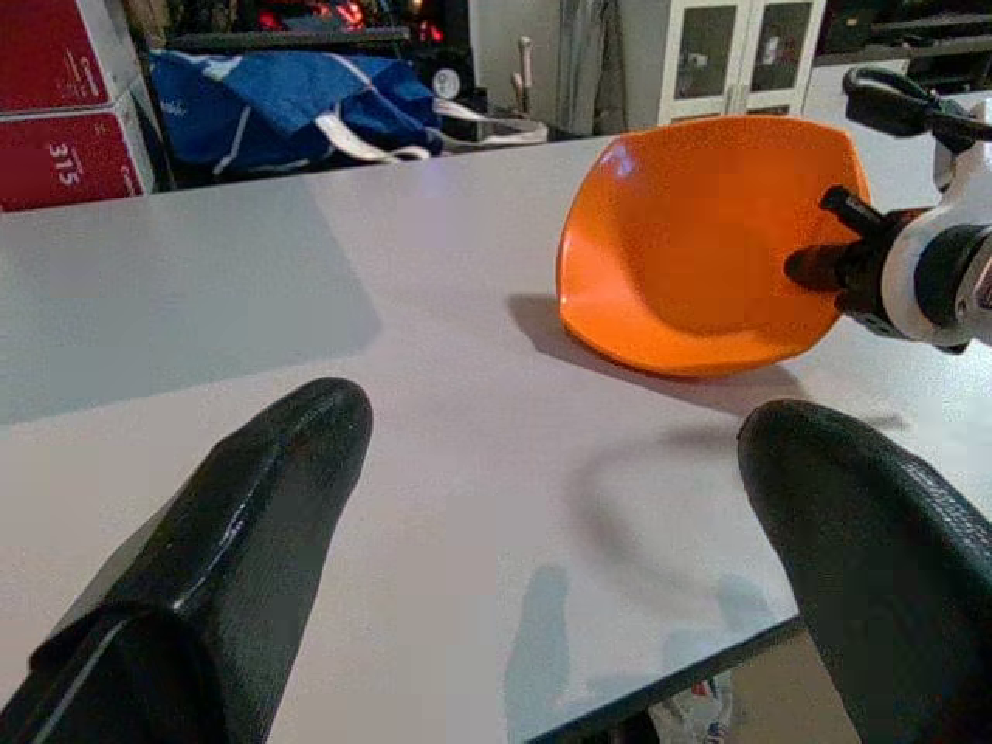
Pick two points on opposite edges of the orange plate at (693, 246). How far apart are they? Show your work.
Actual size ≈ 16.1 cm
Edge pixels: (560, 246), (806, 246)
Apparent size = 806 - 560 = 246 px
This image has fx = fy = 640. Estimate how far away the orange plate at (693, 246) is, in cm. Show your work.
Distance from the camera = focal length · actual size / apparent size = 640 · 16.1 / 246 = 41.9 cm
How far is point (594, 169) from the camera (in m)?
0.46
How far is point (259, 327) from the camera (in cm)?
44.4
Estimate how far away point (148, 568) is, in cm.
6.0
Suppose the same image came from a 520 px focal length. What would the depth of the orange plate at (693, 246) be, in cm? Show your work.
Distance from the camera = focal length · actual size / apparent size = 520 · 16.1 / 246 = 34.0 cm
